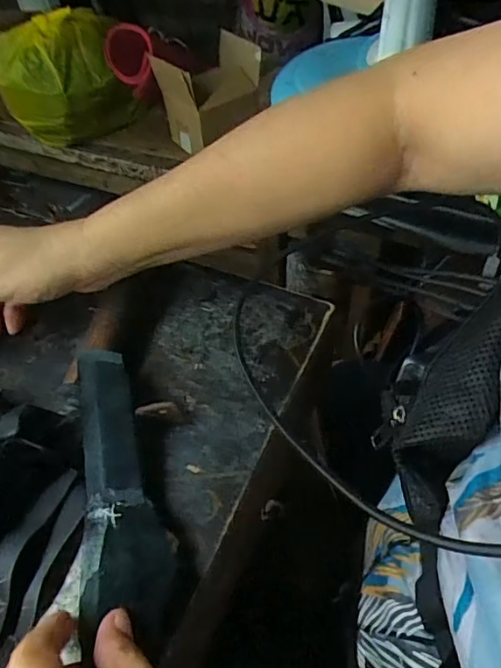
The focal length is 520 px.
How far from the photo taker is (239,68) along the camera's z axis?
975 millimetres

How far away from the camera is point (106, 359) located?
1.111ft

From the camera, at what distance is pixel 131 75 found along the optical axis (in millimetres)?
1007

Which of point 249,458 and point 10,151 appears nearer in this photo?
point 249,458

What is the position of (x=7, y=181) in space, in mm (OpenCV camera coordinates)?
(-606, -380, 1307)

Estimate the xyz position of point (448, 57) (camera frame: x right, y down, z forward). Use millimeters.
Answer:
(106, -148, 279)

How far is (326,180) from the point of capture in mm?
326

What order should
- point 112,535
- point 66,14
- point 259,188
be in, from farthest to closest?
point 66,14 > point 259,188 > point 112,535

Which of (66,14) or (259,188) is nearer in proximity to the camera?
(259,188)

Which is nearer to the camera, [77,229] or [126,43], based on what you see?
[77,229]

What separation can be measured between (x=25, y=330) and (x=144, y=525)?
0.20m

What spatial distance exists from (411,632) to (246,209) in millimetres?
279

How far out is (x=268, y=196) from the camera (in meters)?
0.33

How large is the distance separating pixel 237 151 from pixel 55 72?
83.0cm

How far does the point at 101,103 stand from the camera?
104.1 cm

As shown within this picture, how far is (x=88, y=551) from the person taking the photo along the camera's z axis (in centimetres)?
26.3

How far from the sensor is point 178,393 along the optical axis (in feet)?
1.15

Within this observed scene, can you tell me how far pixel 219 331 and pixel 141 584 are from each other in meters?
0.18

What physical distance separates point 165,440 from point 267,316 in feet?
0.39

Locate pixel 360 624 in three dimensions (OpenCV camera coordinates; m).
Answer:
(0.075, 0.199, 0.347)

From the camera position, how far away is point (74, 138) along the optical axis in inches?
43.77

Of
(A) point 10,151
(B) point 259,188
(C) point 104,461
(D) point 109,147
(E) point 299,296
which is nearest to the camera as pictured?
(C) point 104,461

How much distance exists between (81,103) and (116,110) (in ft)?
0.22
